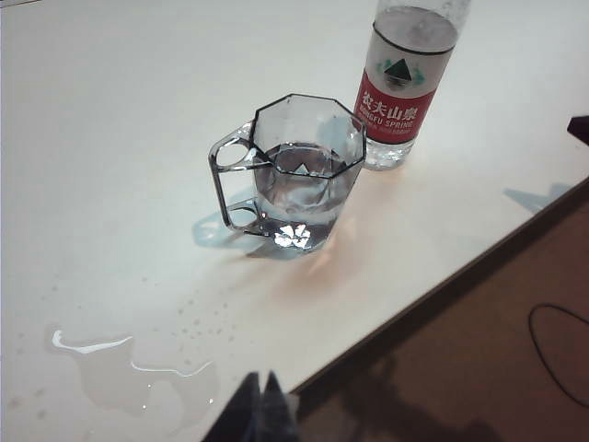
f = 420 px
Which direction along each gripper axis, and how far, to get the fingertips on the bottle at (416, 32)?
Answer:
right: 9.1 cm, then up: 5.1 cm, then forward: 27.5 cm
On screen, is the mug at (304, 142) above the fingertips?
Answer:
yes
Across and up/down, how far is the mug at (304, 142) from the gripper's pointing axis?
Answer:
right: 0.8 cm, then down: 2.6 cm
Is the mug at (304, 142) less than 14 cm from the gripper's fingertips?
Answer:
no
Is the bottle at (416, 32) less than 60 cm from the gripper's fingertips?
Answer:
yes
